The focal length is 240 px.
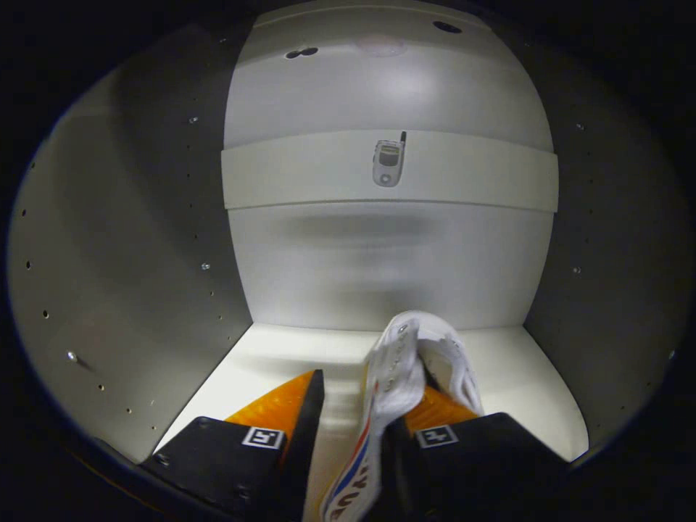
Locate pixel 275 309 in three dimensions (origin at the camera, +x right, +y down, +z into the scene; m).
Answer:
(-0.083, 0.063, 0.260)

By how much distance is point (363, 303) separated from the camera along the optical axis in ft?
0.788

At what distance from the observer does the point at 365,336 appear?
246mm

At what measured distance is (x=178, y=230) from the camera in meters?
0.157

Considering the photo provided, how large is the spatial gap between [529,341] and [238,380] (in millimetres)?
302

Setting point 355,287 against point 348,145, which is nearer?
point 348,145

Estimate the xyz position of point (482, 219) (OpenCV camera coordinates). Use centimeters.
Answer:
(12.1, -4.5, 18.8)

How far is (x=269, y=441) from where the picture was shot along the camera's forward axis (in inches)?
2.30

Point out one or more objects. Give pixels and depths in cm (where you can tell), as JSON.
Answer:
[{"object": "small phone", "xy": [388, 163], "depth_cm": 18.2}, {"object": "shelf", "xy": [465, 177], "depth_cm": 17.6}, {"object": "shoe cabinet", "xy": [125, 239]}, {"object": "white shoe", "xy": [404, 363]}]

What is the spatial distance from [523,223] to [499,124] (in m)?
0.113

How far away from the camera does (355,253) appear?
0.719 ft

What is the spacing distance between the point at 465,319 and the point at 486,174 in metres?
0.175

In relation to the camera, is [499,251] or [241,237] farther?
[241,237]

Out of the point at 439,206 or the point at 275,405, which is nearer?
the point at 275,405

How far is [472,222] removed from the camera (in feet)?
0.627

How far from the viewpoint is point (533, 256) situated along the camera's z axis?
19.1cm

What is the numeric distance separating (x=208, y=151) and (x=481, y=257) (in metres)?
0.287

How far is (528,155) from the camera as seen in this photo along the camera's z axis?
0.502 feet
